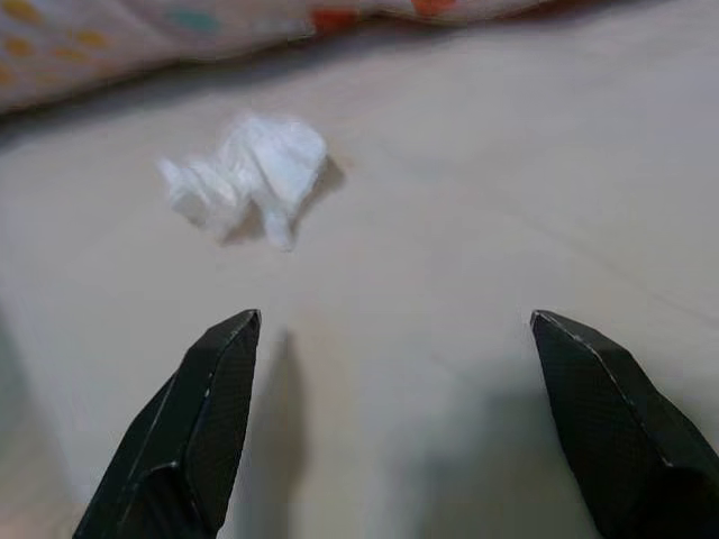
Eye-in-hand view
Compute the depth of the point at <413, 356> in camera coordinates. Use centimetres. 11.7 centimetres.
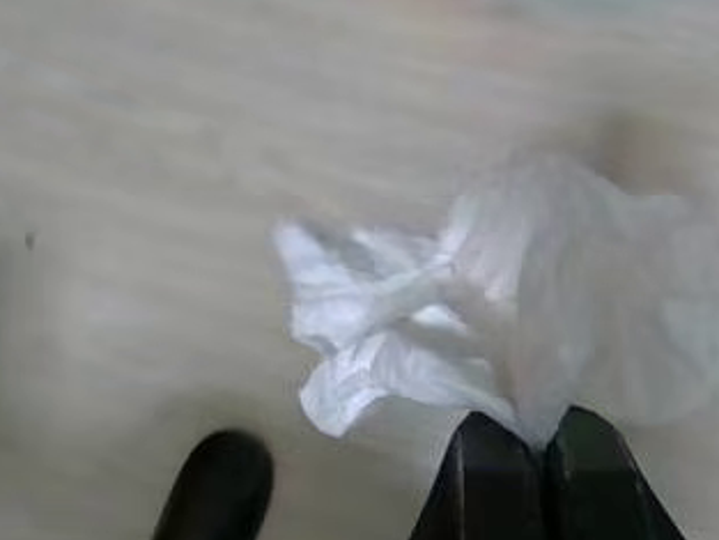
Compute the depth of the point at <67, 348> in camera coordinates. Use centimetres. 64.5 centimetres.
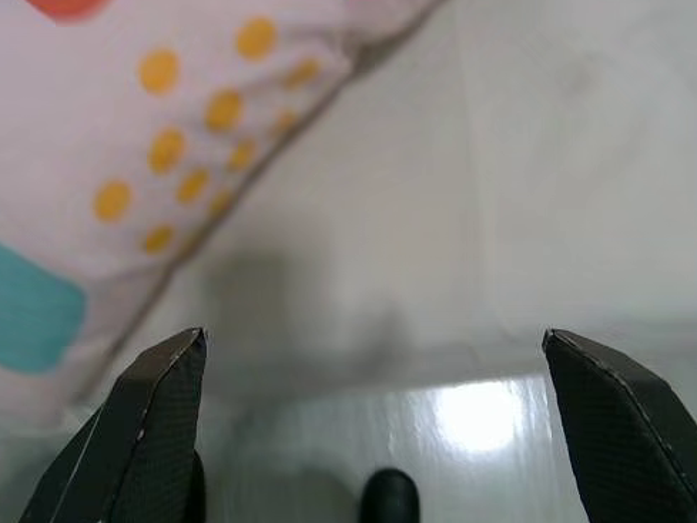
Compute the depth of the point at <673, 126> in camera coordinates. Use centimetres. 27.1 centimetres.
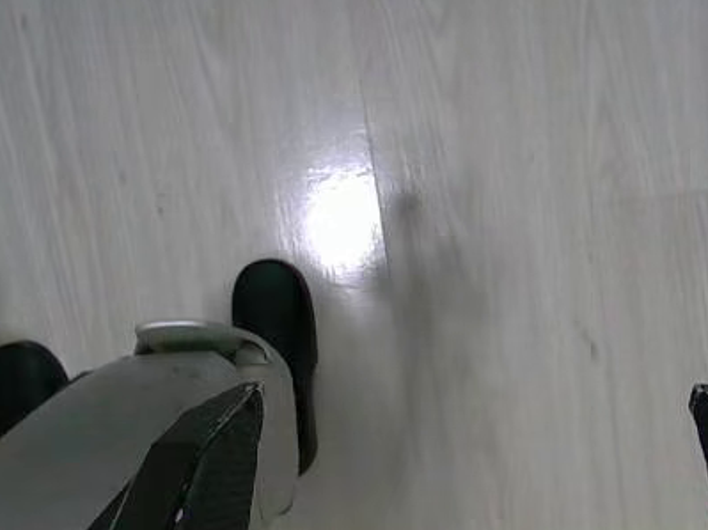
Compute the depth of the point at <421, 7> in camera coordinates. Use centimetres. 60.9 centimetres.
